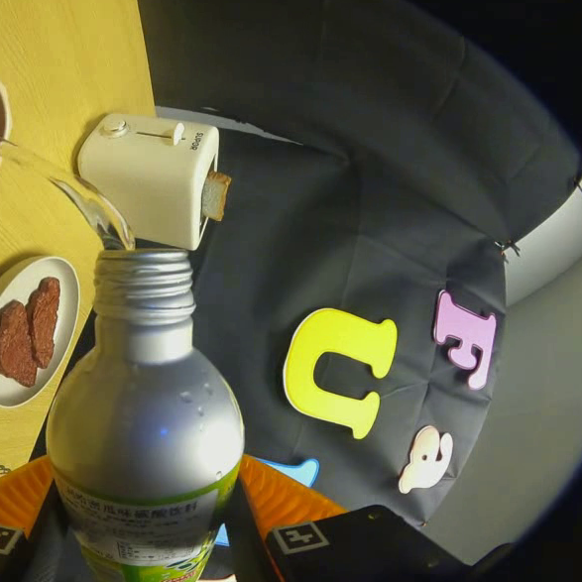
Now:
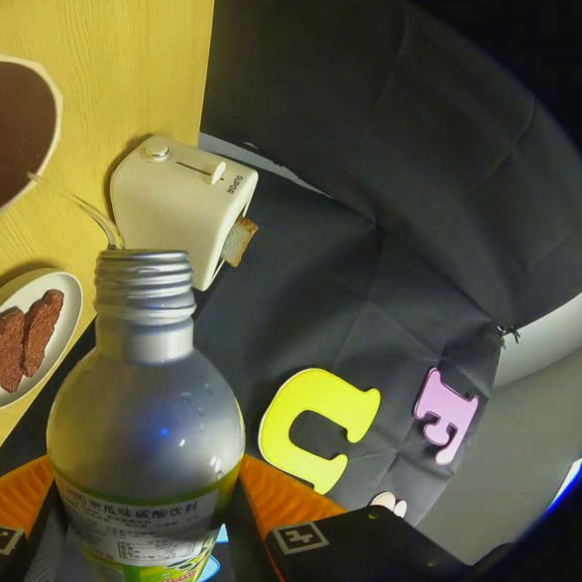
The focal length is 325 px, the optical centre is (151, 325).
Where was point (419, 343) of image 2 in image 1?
[422, 267]
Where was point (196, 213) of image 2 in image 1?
[167, 176]
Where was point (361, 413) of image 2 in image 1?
[381, 347]
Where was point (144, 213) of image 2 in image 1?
[116, 186]
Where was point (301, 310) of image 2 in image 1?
[297, 256]
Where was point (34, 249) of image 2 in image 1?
[19, 240]
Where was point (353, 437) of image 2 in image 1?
[379, 373]
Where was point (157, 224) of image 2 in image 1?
[131, 195]
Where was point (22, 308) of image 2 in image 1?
[21, 301]
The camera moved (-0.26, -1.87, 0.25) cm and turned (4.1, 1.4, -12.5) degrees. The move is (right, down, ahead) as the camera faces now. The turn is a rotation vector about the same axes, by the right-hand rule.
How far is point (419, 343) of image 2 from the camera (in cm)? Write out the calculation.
Match in image 1: (422, 267)
Lens distortion: too large to triangulate
Depth ≈ 67.9 cm
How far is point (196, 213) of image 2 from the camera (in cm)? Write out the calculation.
Match in image 1: (167, 176)
Lens distortion: too large to triangulate
Depth ≈ 33.6 cm
